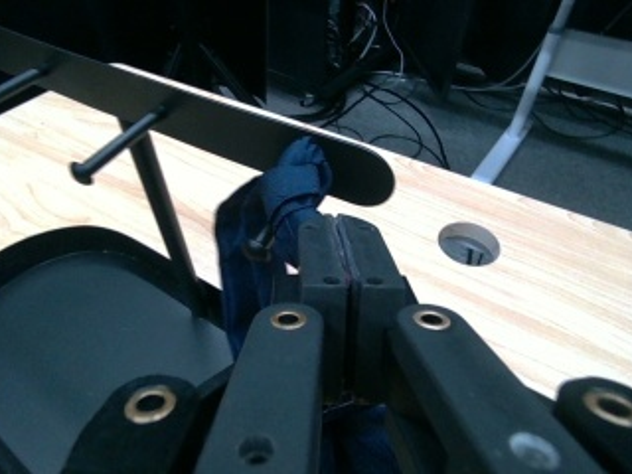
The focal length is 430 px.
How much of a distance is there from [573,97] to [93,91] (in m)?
1.939

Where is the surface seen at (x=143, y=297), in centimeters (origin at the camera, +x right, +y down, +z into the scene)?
(-13.0, 4.5, 31.8)

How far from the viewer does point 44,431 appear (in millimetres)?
252

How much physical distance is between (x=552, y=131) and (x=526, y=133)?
174mm

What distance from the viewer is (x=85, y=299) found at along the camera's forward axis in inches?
12.50

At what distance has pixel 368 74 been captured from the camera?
1.770 metres

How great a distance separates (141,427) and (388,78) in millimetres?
1950

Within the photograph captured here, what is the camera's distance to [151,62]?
55.15 inches

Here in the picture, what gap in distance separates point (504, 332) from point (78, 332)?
0.983 feet

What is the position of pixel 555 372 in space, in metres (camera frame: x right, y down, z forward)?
(0.155, 0.088, 0.282)

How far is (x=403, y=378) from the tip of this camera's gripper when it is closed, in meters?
0.044

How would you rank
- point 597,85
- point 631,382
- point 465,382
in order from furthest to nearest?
1. point 597,85
2. point 631,382
3. point 465,382

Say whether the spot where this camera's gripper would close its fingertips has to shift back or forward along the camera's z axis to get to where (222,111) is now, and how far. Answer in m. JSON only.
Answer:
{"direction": "forward", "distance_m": 0.034}

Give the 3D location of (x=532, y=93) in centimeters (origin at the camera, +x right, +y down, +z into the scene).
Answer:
(69.0, -45.8, 139.3)

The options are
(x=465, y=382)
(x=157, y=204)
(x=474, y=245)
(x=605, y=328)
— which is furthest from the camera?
(x=474, y=245)

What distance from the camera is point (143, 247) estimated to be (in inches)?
12.53

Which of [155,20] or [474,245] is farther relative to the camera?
[155,20]

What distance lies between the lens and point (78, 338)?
0.294 metres

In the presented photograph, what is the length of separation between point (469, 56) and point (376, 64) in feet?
1.343

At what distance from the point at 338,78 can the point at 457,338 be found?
5.539ft

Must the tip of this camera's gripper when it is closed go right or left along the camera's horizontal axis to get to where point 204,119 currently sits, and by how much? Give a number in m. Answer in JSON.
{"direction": "left", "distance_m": 0.045}

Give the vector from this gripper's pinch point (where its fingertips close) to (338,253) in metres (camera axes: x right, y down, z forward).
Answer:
(0.000, -0.003, -0.019)

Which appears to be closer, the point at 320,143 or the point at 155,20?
the point at 320,143

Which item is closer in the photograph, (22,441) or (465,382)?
(465,382)

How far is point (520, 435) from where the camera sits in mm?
50

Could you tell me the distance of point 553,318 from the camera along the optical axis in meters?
0.310

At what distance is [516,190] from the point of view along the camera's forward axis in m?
1.368
